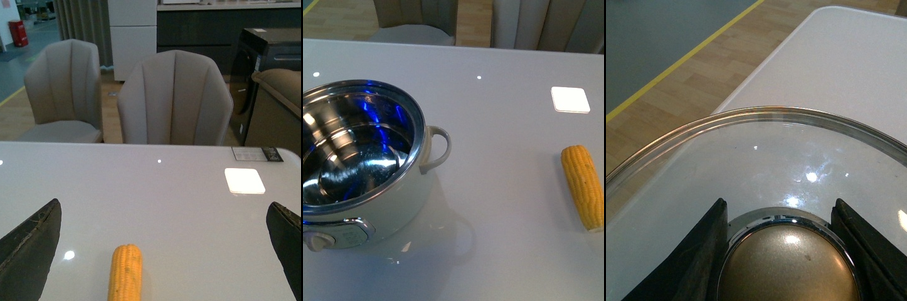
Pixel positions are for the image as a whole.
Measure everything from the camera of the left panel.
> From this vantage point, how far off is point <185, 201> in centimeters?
Its depth is about 59.7 cm.
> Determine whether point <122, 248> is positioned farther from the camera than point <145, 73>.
no
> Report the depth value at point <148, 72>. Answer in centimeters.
Around 105.9 cm.
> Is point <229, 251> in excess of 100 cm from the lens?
no
